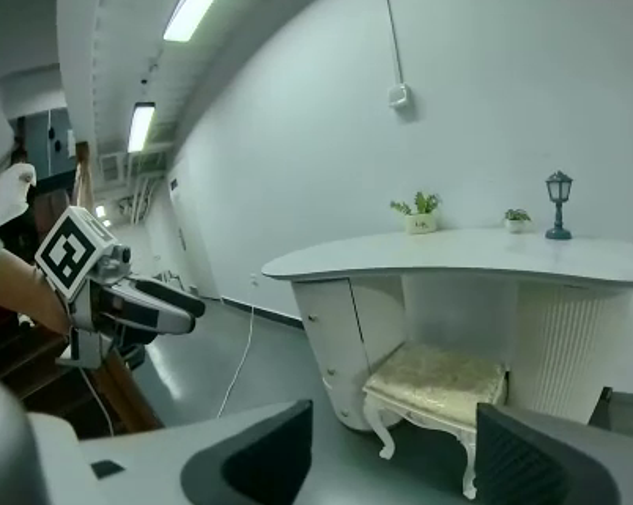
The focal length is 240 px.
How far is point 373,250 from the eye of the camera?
0.777 metres

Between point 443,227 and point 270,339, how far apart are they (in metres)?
1.686

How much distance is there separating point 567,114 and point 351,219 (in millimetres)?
1115

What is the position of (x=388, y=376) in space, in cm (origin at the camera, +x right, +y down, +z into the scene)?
(19.9, 37.1, 62.4)

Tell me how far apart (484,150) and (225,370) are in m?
2.116

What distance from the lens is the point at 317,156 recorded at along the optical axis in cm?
142.8

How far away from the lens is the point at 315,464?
785 millimetres

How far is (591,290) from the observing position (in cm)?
25.9

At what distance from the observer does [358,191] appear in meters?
1.266

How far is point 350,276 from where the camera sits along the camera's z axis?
0.619m

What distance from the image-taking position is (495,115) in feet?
2.286

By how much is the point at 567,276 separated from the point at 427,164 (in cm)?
81.5

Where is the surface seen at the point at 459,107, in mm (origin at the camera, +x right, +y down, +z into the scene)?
(531, -619, 795)

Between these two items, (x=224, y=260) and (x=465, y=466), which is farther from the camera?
(x=224, y=260)

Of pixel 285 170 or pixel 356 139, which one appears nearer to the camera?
pixel 356 139

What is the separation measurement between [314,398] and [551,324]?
3.955 ft

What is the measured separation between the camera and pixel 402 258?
0.596 metres

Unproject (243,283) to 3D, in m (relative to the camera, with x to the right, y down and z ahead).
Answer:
(-0.816, 0.333, 2.700)

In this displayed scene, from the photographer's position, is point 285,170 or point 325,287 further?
point 285,170

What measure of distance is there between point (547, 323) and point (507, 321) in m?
0.519

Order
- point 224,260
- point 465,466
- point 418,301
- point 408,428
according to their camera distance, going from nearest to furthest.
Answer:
point 465,466 < point 408,428 < point 418,301 < point 224,260

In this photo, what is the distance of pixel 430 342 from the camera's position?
1073 mm

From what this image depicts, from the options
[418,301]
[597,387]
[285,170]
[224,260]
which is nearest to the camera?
[597,387]
